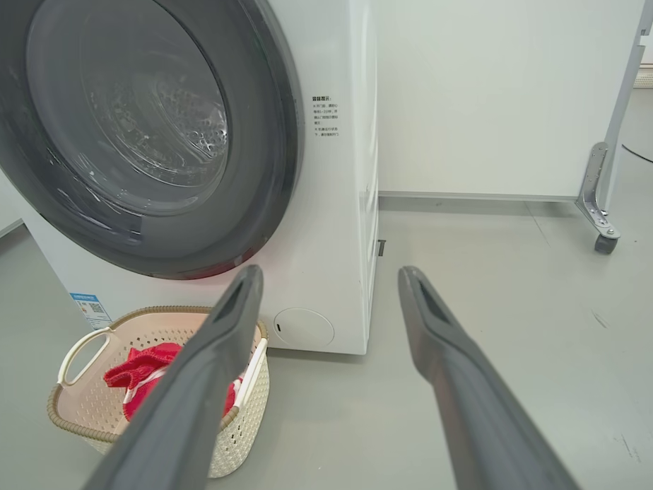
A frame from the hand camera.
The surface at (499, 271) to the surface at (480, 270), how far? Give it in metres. 0.039 m
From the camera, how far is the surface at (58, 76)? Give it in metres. 0.435 m
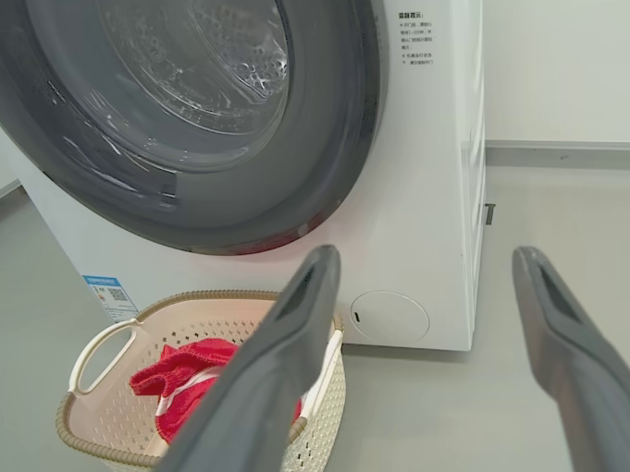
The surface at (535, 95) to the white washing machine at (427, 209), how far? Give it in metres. 0.589 m
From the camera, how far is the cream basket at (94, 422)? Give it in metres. 0.534 m
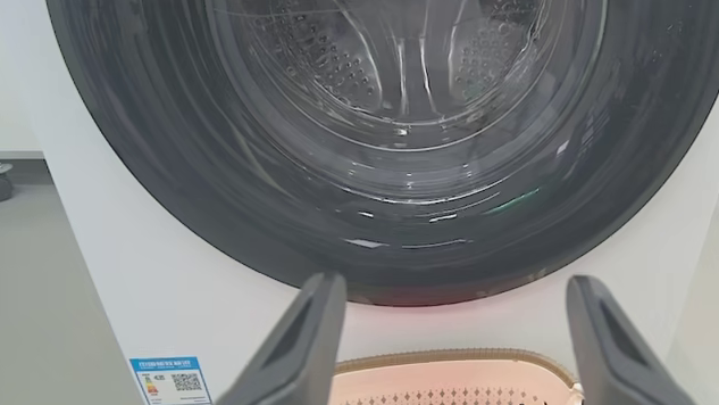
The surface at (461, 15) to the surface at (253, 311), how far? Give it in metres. 0.321 m
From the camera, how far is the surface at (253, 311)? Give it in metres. 0.544 m
